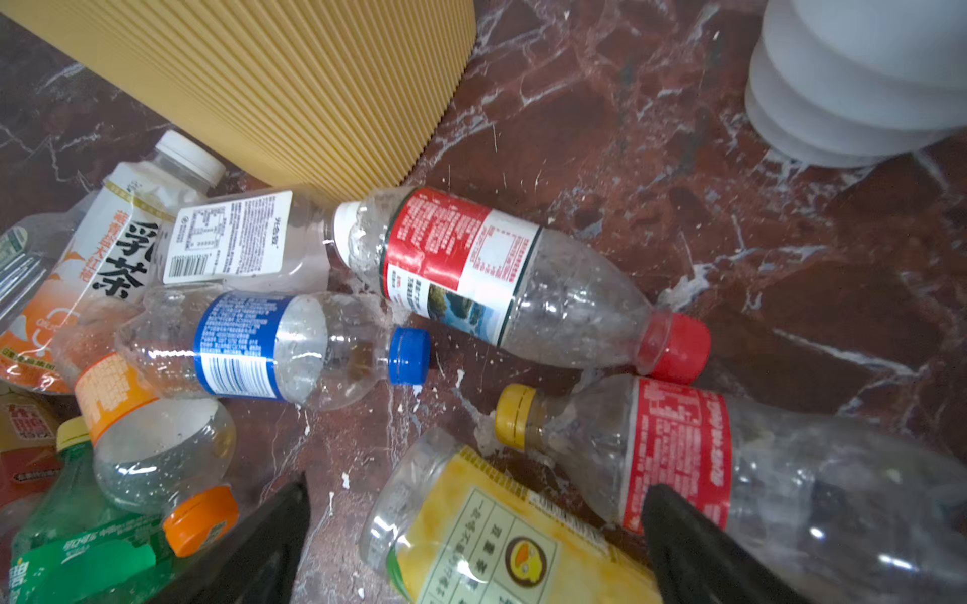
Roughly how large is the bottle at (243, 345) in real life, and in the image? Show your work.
Actual size ≈ 16.4 cm
Edge pixels: (116, 337), (428, 358)
Size in the image = √((428 - 116)² + (358 - 337)²) = 313 px
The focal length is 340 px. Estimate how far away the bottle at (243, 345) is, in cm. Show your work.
Distance = focal length × actual size / size in the image = 340 × 16.4 / 313 = 17.8 cm
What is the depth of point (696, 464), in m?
0.12
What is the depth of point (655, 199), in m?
0.21
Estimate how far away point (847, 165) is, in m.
0.18
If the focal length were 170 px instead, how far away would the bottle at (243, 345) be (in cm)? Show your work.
Distance = focal length × actual size / size in the image = 170 × 16.4 / 313 = 8.9 cm
